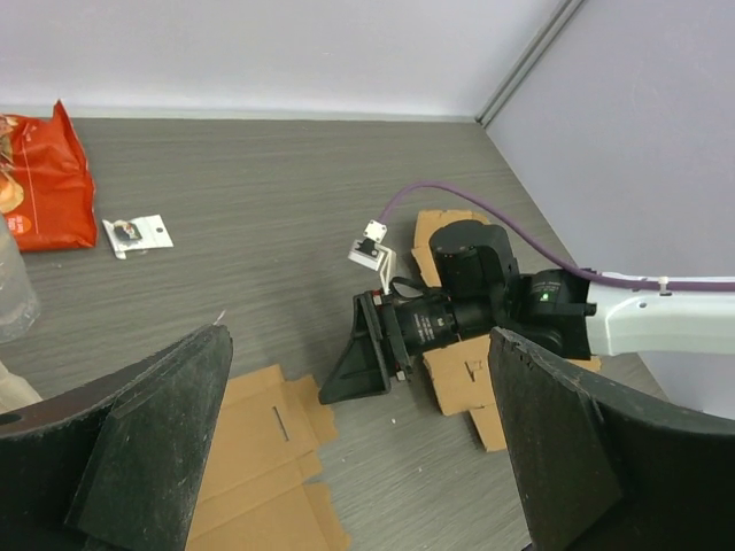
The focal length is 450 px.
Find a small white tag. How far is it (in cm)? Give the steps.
Pixel: (139, 234)
Edges: (109, 240), (164, 227)
Span in pixels = √((164 - 109)² + (240 - 227)²) = 57 px
Real span ≈ 6.2 cm
Distance = focal length × real span / span in pixels = 450 × 6.2 / 57 = 48.9 cm
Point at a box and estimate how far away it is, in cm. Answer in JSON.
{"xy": [256, 504], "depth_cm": 43.8}
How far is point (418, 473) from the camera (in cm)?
51.9
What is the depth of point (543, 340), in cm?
38.9
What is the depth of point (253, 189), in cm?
63.8
